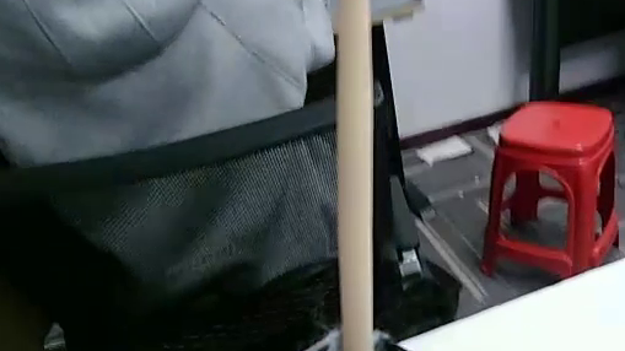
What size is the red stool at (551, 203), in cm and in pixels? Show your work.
True size ≈ 46.5 cm
Edges: (549, 270), (555, 102)
Size in the image = sqrt((555 - 549)^2 + (270 - 102)^2) = 168 px
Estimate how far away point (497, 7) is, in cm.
209.9
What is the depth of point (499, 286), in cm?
153.5
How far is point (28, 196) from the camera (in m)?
0.468
